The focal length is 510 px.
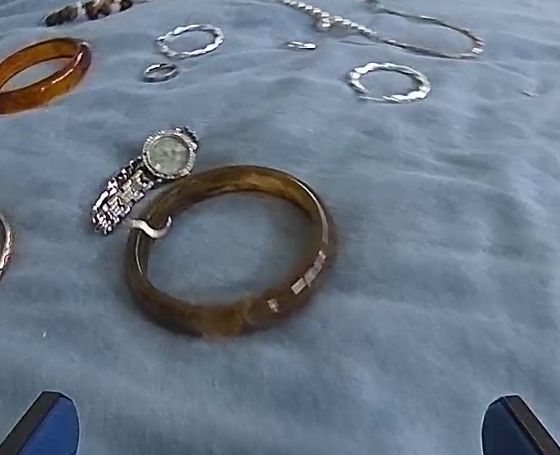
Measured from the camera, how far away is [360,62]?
275mm

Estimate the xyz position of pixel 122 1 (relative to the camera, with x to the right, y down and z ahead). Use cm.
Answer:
(-12.5, -18.2, 36.6)

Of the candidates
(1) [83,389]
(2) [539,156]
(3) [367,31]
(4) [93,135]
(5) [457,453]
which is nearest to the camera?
(5) [457,453]

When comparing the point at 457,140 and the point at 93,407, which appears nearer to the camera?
the point at 93,407

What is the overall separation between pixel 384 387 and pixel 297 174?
0.10 m

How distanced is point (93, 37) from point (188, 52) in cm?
8.3

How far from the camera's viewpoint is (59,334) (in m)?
0.17

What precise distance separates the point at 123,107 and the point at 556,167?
216 mm

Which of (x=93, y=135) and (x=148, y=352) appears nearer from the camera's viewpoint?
(x=148, y=352)

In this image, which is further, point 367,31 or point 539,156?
point 367,31

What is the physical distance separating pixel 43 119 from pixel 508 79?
26.2 cm

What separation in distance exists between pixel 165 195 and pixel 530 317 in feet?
0.48

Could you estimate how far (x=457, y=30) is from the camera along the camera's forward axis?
31.0 centimetres

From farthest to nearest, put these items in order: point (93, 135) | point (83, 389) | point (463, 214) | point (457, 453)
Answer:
point (93, 135)
point (463, 214)
point (83, 389)
point (457, 453)

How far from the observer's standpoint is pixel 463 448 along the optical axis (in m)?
0.13

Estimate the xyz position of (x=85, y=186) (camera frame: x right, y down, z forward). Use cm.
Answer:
(-8.8, -1.9, 22.1)

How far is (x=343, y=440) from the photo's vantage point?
13.3cm

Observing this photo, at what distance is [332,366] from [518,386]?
5.8 cm

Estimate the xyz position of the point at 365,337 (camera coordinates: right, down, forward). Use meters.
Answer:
(0.027, 0.034, 0.155)

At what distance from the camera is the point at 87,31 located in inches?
13.12

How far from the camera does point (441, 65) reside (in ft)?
0.89

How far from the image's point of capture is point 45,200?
217 mm

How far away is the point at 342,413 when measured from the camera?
5.45 inches
